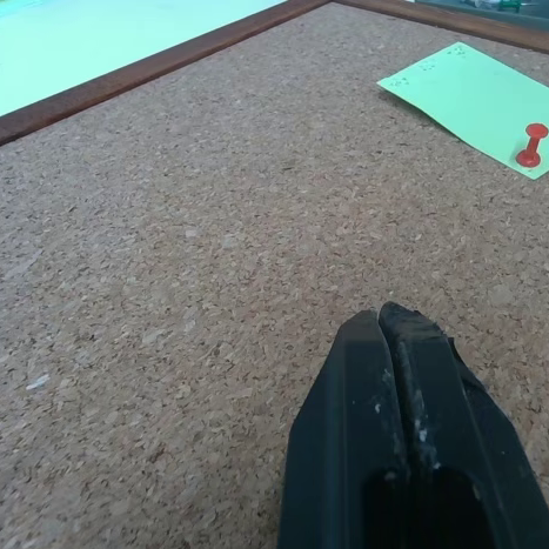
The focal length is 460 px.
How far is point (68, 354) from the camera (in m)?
0.108
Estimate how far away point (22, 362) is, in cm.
10.7
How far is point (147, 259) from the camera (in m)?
0.128
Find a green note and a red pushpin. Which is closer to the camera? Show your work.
Green note: pixel (482, 100), depth ≈ 18.0 cm
Red pushpin: pixel (537, 132), depth ≈ 14.3 cm
Comparison: 14.3 < 18.0
Closer: red pushpin
